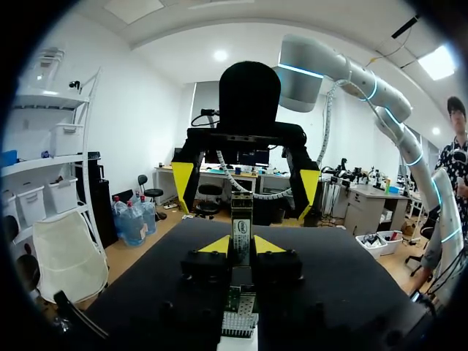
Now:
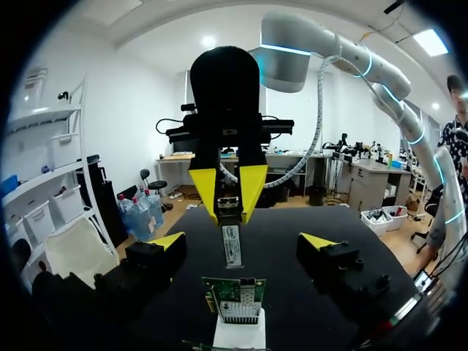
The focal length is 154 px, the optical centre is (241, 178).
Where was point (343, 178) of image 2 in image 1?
[339, 202]
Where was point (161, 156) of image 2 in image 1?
[160, 164]
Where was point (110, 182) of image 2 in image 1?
[107, 181]
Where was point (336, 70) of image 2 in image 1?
[342, 94]
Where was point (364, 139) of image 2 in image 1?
[363, 164]
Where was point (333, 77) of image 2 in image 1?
[336, 101]
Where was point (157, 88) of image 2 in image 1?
[165, 96]
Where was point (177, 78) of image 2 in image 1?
[185, 88]
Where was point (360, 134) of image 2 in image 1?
[359, 160]
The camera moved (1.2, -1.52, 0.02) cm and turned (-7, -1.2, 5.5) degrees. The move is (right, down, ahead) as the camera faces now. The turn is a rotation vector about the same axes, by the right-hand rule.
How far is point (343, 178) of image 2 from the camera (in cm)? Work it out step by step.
Match in image 1: (339, 202)
Lens distortion: too large to triangulate
Estimated depth ≈ 192.2 cm
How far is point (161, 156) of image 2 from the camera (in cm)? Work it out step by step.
Match in image 1: (160, 164)
Lens distortion: too large to triangulate
Estimated depth ≈ 255.5 cm
